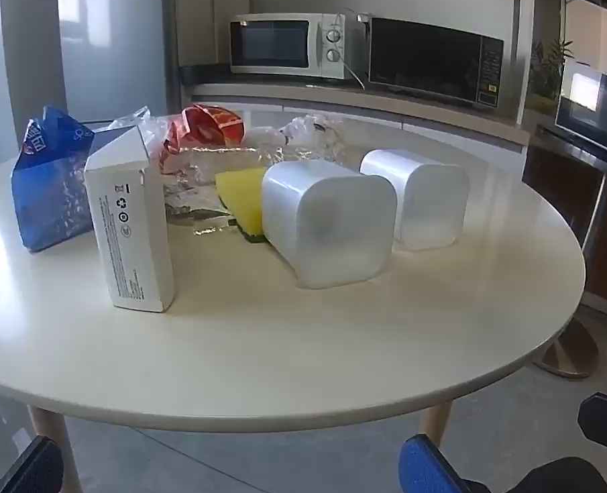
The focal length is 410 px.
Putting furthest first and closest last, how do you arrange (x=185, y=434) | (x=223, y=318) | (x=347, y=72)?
1. (x=347, y=72)
2. (x=185, y=434)
3. (x=223, y=318)

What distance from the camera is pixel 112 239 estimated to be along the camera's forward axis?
6.78 inches

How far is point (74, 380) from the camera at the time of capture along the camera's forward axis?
0.464 feet

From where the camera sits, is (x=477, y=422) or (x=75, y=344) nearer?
(x=75, y=344)

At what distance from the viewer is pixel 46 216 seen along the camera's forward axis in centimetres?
24.5

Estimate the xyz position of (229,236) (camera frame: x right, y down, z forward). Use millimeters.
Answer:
(-48, -7, 267)

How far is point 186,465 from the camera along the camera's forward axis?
830mm

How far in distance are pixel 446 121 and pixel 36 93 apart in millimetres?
1501

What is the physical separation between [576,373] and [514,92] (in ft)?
3.156

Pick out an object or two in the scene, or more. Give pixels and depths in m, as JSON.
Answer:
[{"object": "white carton", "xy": [132, 226], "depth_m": 0.168}, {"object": "blue snack bag", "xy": [51, 186], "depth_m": 0.246}, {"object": "yellow sponge", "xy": [239, 196], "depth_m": 0.283}, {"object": "fridge", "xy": [112, 25], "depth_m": 1.226}, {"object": "round cream table", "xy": [239, 353], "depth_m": 0.168}, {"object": "red wrapper", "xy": [206, 132], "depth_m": 0.364}]

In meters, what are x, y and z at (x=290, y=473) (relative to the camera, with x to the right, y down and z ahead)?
(-0.017, 0.517, 0.844)

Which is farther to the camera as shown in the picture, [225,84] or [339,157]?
[225,84]

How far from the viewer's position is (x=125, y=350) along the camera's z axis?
16.2 cm

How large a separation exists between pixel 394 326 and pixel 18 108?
1.738 metres

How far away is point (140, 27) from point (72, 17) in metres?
0.343

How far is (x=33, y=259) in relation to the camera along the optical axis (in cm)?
23.4

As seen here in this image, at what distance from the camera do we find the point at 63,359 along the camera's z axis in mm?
152

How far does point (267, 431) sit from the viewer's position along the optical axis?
5.44 inches
